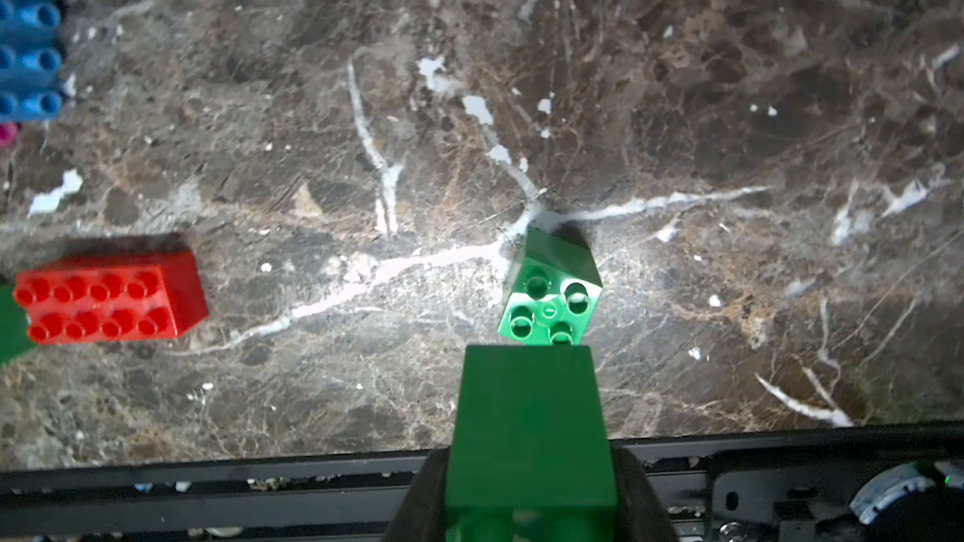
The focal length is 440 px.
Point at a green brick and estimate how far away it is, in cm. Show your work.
Position in the image: (553, 278)
Opposite edges: (508, 278), (594, 309)
Apparent span = sqrt((594 - 508)^2 + (309 - 278)^2) = 91 px
Actual span: about 3.4 cm
Distance from the camera = focal length * actual span / apparent span = 440 * 3.4 / 91 = 16.4 cm
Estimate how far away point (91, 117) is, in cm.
18.6
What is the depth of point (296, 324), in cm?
20.8
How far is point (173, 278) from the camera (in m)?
0.19
